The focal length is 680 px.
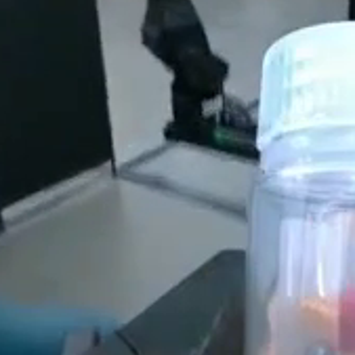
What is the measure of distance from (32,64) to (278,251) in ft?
7.68

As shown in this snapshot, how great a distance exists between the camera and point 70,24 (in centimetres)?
241.4

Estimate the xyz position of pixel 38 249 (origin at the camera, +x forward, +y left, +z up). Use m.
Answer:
(2.295, 0.436, -0.230)

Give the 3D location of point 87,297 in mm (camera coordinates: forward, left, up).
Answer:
(2023, 250, -344)

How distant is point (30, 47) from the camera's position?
91.70 inches

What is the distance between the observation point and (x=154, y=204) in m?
2.51

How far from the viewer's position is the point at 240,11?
4473mm

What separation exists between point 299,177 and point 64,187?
2532 millimetres

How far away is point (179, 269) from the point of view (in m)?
2.10

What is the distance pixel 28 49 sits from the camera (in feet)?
7.63

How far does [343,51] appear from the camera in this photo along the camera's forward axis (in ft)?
0.31

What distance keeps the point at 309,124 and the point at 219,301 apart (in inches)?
1.13

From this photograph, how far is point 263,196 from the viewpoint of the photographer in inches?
3.98

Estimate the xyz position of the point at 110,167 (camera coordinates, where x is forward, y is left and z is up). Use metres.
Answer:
(2.733, 0.251, 0.043)

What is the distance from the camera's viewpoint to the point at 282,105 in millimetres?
99
